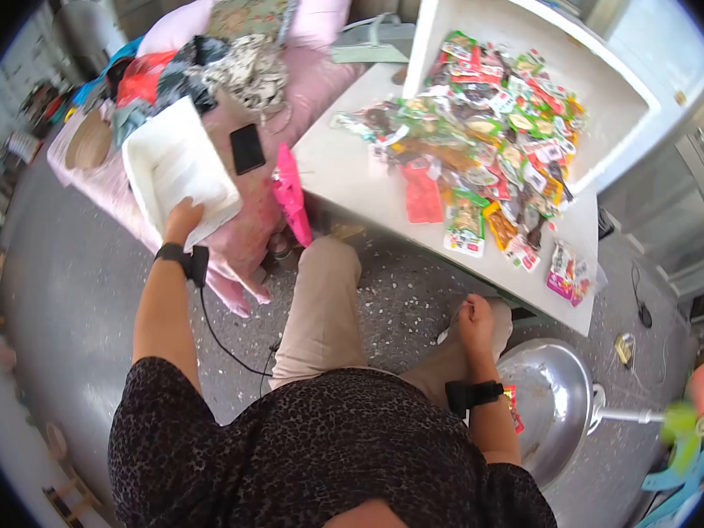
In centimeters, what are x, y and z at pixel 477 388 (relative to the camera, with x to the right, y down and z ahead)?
(20.7, 20.6, 37.7)

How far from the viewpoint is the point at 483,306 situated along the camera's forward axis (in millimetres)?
430

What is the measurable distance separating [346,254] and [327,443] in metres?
0.356

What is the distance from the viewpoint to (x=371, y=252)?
0.958 m

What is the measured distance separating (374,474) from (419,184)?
47.9cm

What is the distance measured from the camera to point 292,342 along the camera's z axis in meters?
0.463

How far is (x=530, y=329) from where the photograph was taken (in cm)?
88.7

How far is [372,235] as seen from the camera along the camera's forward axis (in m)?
0.972

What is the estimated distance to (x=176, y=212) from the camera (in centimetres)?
43.6

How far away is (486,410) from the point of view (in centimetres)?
34.9

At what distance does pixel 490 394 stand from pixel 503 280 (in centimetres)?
22.3

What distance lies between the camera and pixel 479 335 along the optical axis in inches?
16.25

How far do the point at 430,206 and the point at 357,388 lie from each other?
36.0 cm

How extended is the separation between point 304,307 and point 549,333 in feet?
3.449

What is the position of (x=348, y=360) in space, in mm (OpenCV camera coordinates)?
(-6, 176, 470)

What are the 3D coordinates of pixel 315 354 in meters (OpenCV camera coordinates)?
(-0.064, 0.159, 0.454)

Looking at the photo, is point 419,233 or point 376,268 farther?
point 376,268

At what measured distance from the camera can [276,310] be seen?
89.5 centimetres

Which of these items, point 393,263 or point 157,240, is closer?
point 157,240

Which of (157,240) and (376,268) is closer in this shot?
(157,240)

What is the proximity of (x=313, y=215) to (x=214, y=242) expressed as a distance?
25.0 centimetres
